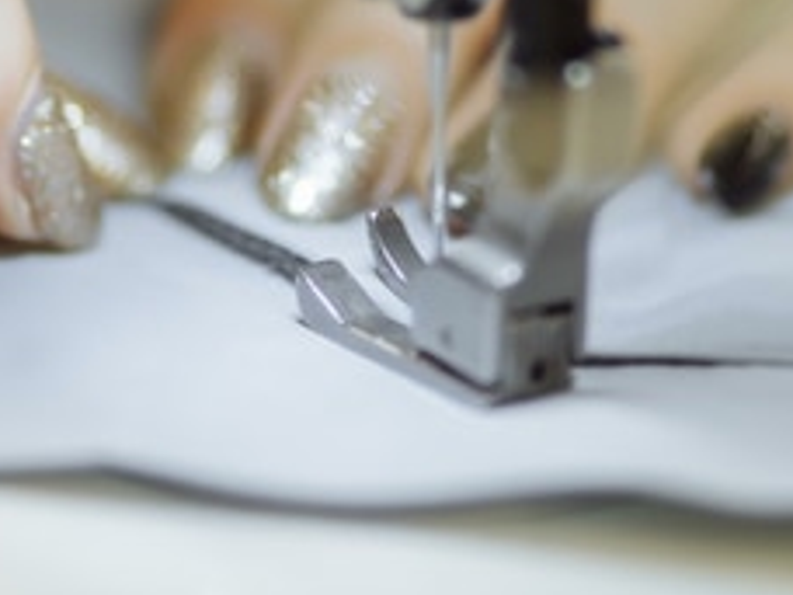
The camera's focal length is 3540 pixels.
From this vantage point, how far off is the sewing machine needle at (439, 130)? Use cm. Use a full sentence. The sewing machine needle at (439, 130) appears at a camera distance of 31.7 centimeters.
